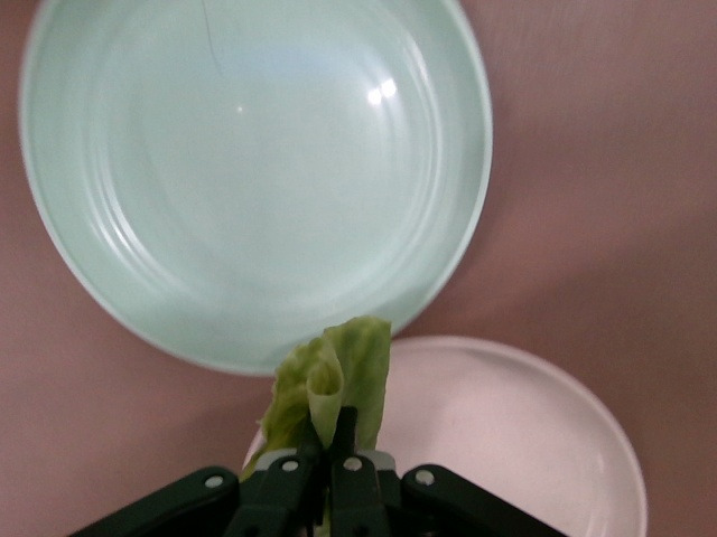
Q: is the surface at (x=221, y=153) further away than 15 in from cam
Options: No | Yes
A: No
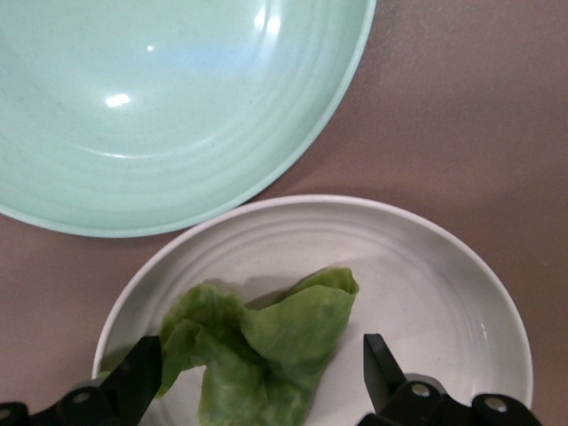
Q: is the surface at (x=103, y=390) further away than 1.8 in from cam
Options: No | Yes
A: Yes
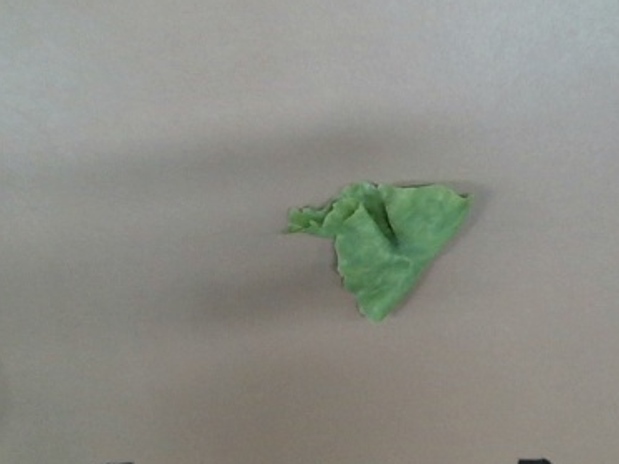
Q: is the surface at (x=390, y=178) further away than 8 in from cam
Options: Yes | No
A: Yes
